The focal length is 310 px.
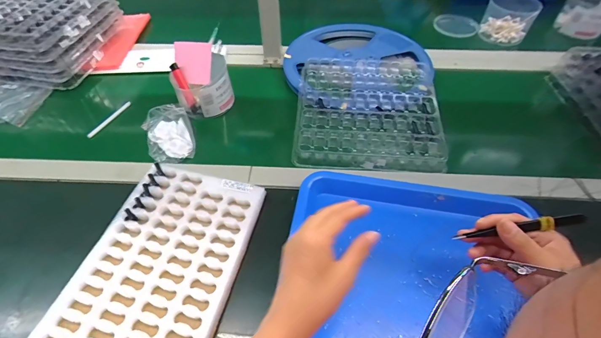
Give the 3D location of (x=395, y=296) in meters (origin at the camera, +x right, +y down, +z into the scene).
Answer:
(0.118, 0.159, 0.392)

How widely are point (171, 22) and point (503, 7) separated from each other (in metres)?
0.92

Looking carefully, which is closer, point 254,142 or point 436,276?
point 436,276

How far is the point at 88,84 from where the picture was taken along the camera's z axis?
27.60 inches

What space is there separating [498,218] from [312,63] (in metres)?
0.46

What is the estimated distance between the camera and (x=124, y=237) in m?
0.43

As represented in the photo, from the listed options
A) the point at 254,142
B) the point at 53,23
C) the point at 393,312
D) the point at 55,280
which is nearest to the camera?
the point at 393,312

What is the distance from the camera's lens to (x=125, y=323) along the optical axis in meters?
0.36

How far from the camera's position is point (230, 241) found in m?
0.43

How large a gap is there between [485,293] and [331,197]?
9.04 inches

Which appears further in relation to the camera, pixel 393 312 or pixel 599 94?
pixel 599 94

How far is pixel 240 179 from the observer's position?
519mm

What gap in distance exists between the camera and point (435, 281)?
402mm

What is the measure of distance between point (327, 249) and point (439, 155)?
0.32 meters

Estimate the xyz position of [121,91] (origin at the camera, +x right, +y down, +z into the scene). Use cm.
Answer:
(-42.8, -18.5, 75.0)

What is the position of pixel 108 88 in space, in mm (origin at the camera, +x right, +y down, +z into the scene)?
(-470, -196, 766)

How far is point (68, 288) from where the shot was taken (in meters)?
0.39

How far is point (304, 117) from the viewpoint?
0.57 m

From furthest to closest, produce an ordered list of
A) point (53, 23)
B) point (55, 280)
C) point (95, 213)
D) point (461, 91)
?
point (461, 91) → point (53, 23) → point (95, 213) → point (55, 280)

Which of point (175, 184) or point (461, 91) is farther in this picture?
point (461, 91)

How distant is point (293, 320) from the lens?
0.26 m

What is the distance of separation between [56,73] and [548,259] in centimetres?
85.1

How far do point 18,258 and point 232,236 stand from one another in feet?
1.03
